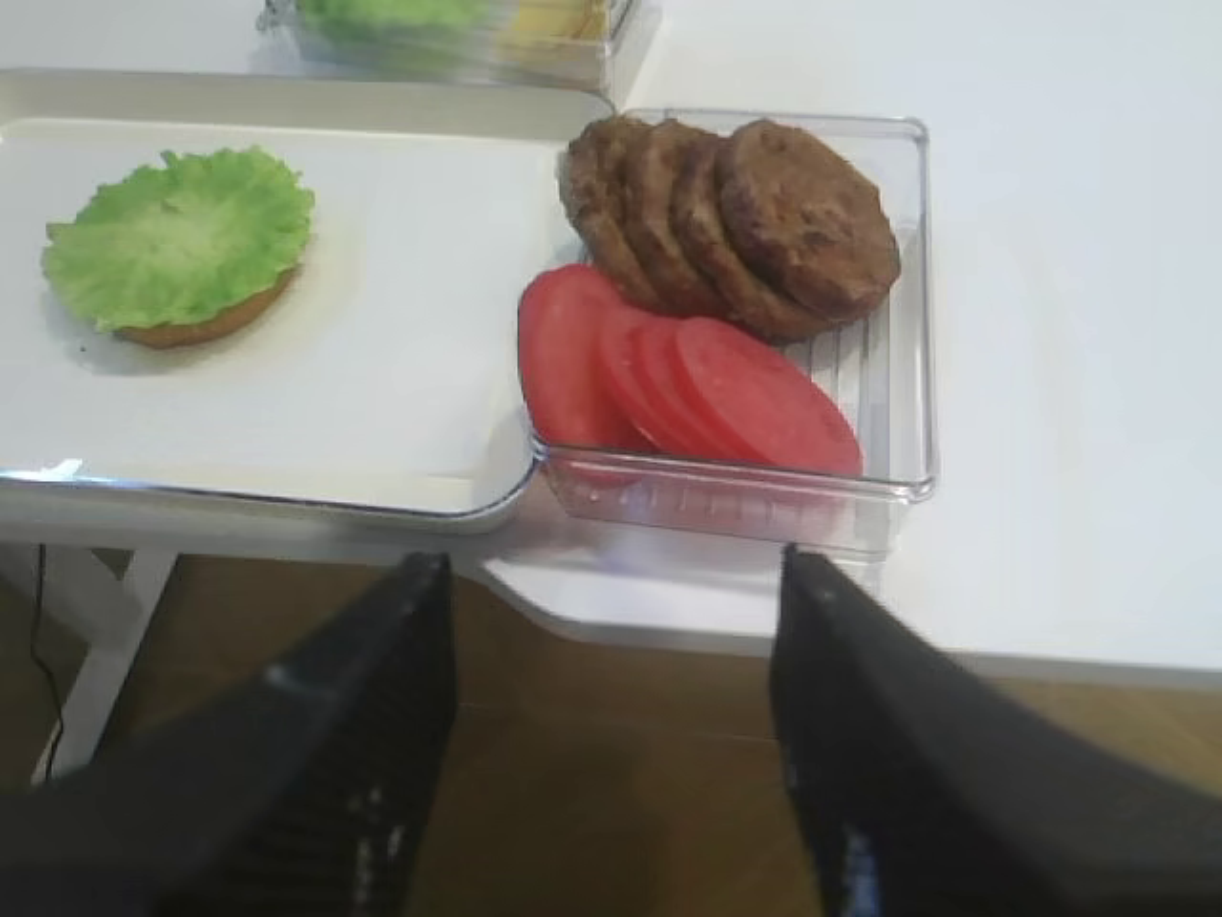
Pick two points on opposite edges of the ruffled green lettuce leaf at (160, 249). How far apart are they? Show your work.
Real span: about 11.4 cm
Opposite edges: (63, 301), (296, 177)
Apparent span = sqrt((296 - 63)^2 + (301 - 177)^2) = 264 px
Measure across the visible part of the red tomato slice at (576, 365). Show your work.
Real span: about 6.4 cm
Opposite edges: (559, 269), (592, 446)
Apparent span = sqrt((592 - 559)^2 + (446 - 269)^2) = 180 px
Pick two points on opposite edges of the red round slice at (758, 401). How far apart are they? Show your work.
Real span: about 8.3 cm
Opposite edges: (672, 346), (862, 467)
Apparent span = sqrt((862 - 672)^2 + (467 - 346)^2) = 225 px
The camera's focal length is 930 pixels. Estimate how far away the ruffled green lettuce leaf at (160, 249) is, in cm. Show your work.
Distance = focal length * real span / apparent span = 930 * 11.4 / 264 = 40.2 cm
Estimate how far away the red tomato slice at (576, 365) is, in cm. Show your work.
Distance = focal length * real span / apparent span = 930 * 6.4 / 180 = 33.1 cm
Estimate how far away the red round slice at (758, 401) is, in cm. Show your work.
Distance = focal length * real span / apparent span = 930 * 8.3 / 225 = 34.3 cm
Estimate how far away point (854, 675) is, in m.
0.088
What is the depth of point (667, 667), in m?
1.146
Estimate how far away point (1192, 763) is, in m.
1.045
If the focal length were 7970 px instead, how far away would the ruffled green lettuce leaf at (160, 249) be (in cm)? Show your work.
Distance = focal length * real span / apparent span = 7970 * 11.4 / 264 = 344.2 cm
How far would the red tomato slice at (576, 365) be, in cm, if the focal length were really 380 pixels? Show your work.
Distance = focal length * real span / apparent span = 380 * 6.4 / 180 = 13.5 cm
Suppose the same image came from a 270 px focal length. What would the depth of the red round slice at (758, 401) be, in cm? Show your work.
Distance = focal length * real span / apparent span = 270 * 8.3 / 225 = 10.0 cm
